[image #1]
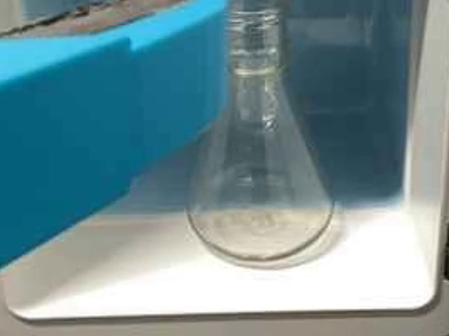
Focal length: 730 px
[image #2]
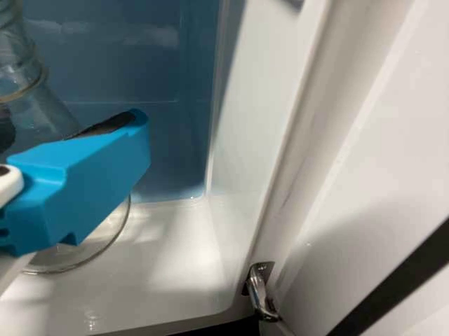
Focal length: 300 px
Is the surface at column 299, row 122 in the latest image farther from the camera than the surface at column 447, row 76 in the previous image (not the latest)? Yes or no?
no

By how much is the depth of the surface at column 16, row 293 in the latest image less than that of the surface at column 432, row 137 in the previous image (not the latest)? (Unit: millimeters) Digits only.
182

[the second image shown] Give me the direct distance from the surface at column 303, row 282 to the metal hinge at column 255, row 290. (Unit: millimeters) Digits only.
37

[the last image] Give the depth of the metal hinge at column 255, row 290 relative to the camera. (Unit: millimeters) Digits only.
150

